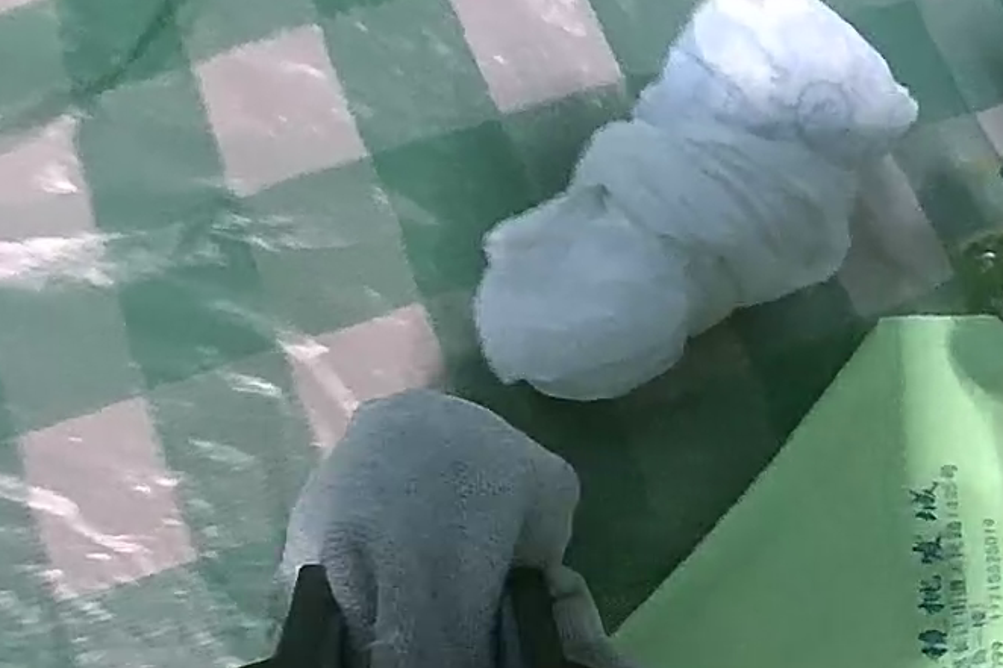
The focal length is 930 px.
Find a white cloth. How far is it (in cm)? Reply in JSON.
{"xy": [706, 203], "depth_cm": 14.9}
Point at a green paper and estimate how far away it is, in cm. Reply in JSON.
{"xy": [891, 559], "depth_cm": 16.8}
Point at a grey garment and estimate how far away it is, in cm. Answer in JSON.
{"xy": [429, 497], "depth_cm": 11.3}
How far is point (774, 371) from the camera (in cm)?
18.0
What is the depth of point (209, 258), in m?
0.186
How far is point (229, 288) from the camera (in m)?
0.185
